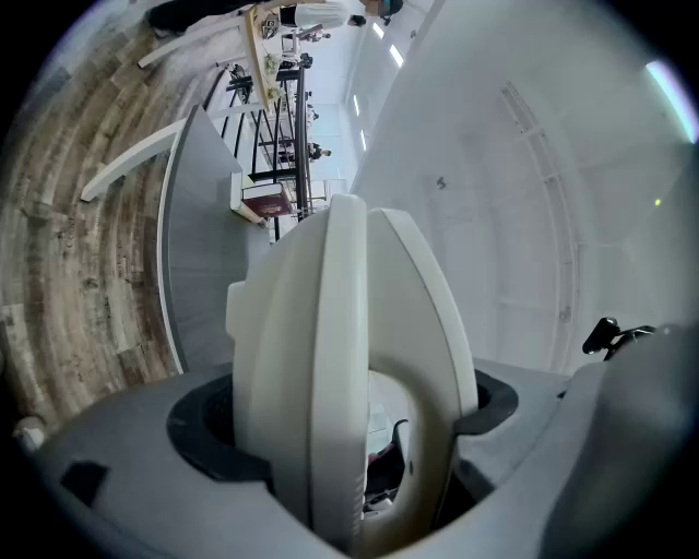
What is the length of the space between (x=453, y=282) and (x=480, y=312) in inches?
33.99

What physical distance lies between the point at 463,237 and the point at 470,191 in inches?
33.75

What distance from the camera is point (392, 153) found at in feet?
9.37

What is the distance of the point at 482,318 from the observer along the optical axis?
2516 mm

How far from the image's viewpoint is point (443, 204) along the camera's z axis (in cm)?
304.7

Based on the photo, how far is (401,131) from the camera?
2.26 metres

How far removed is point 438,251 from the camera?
3520 millimetres

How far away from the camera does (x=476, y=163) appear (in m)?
2.01

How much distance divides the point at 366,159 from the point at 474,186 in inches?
87.98

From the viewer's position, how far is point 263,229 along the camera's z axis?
3.036 ft

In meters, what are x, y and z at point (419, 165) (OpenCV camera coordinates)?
(1.515, -2.457, 3.060)

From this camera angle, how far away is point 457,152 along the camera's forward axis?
2305 mm

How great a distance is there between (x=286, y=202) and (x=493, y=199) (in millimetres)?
2965

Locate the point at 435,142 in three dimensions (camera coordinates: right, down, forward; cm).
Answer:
(155.8, -249.4, 234.5)

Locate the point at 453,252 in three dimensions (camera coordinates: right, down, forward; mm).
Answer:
(2134, -505, 3080)

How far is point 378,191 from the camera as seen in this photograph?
4.35m
